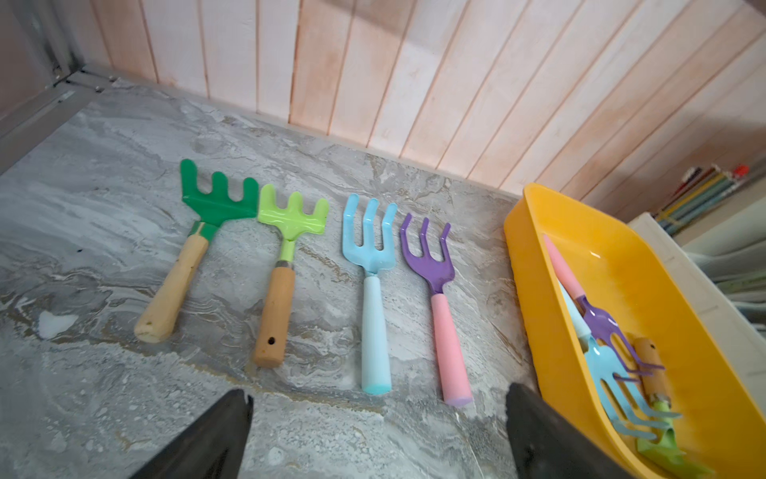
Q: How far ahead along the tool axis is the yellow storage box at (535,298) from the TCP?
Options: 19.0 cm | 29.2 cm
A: 19.0 cm
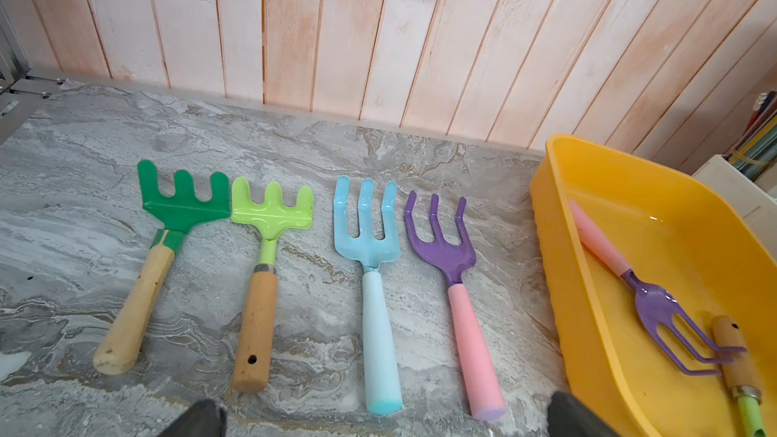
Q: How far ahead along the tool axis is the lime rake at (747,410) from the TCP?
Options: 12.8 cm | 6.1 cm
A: 12.8 cm
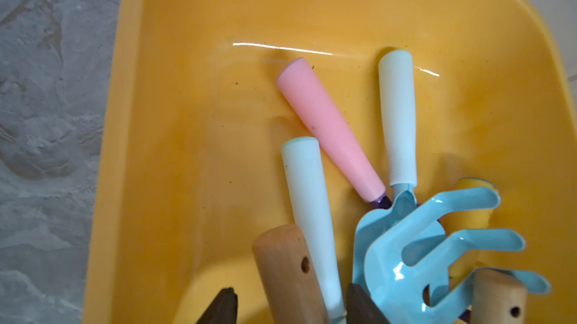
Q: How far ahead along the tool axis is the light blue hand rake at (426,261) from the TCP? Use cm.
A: 3.2 cm
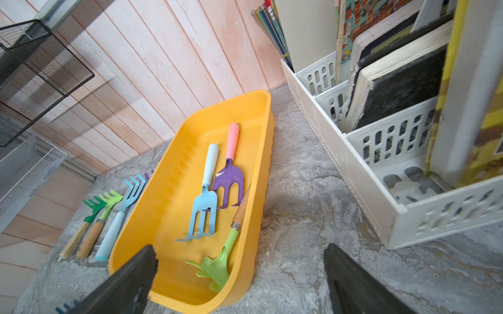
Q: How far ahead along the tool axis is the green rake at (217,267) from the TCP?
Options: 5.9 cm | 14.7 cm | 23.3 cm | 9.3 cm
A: 9.3 cm
